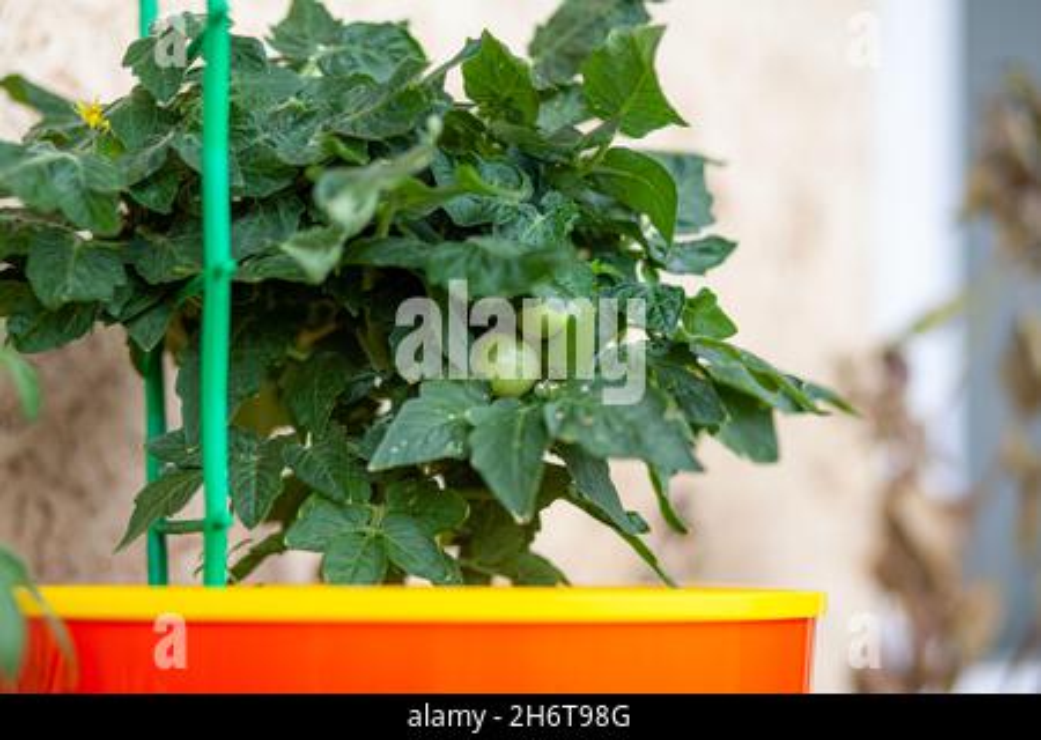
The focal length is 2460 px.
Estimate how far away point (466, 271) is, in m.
0.849
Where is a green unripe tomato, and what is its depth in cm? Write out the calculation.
Pixel: (507, 364)
Edge pixels: (480, 341), (533, 385)
Size in pixels = sqrt((533 - 480)^2 + (385 - 341)^2) = 69 px
Actual size ≈ 2.5 cm
Depth = focal length * actual size / size in pixels = 2460 * 2.5 / 69 = 89.1 cm
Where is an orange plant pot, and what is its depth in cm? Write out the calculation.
Pixel: (422, 644)
Edge pixels: (33, 637), (810, 644)
Size in pixels = sqrt((810 - 33)^2 + (644 - 637)^2) = 777 px
Actual size ≈ 26.4 cm
Depth = focal length * actual size / size in pixels = 2460 * 26.4 / 777 = 83.6 cm
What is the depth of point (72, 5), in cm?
115.0
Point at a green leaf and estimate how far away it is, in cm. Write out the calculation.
Pixel: (621, 426)
Edge pixels: (547, 405), (690, 445)
Size in pixels = sqrt((690 - 547)^2 + (445 - 405)^2) = 148 px
Actual size ≈ 5.0 cm
Depth = focal length * actual size / size in pixels = 2460 * 5.0 / 148 = 83.1 cm
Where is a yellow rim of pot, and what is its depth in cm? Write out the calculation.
Pixel: (426, 607)
Edge pixels: (24, 600), (822, 607)
Size in pixels = sqrt((822 - 24)^2 + (607 - 600)^2) = 798 px
Actual size ≈ 27.0 cm
Depth = focal length * actual size / size in pixels = 2460 * 27.0 / 798 = 83.2 cm
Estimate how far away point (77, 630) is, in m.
0.841
